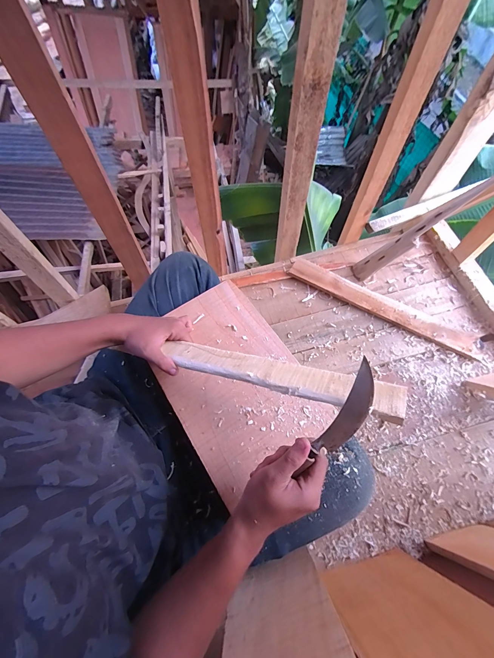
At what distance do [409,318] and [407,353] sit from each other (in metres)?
0.091

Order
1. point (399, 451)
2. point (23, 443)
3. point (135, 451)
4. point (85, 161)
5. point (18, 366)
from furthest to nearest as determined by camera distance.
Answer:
point (399, 451) > point (85, 161) > point (135, 451) > point (18, 366) > point (23, 443)

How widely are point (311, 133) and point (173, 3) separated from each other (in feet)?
0.919

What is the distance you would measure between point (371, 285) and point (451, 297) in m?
0.207

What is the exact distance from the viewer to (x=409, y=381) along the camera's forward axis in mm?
679

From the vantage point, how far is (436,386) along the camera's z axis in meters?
0.673

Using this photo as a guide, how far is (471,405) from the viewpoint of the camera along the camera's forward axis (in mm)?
651

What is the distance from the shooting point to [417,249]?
0.838m

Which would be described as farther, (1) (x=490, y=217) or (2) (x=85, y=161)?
(1) (x=490, y=217)

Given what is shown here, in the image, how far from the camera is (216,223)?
0.663m

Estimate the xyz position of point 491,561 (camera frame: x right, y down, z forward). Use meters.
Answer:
(0.345, 0.329, 0.406)

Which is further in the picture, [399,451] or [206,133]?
[399,451]

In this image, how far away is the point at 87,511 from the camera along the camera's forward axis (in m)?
0.284

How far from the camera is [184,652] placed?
0.290 m

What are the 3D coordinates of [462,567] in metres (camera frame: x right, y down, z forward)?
(0.342, 0.379, 0.456)

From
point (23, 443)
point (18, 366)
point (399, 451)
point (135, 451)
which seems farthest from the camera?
point (399, 451)

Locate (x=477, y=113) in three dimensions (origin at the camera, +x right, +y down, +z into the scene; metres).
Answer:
(0.491, -0.460, 0.613)

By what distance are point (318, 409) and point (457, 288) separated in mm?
623

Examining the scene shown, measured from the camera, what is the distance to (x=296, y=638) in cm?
30.2

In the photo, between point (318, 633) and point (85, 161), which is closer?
point (318, 633)

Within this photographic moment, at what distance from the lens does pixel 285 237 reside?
2.506ft

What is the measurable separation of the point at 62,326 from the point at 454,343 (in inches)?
31.91

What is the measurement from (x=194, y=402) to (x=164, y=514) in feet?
0.497
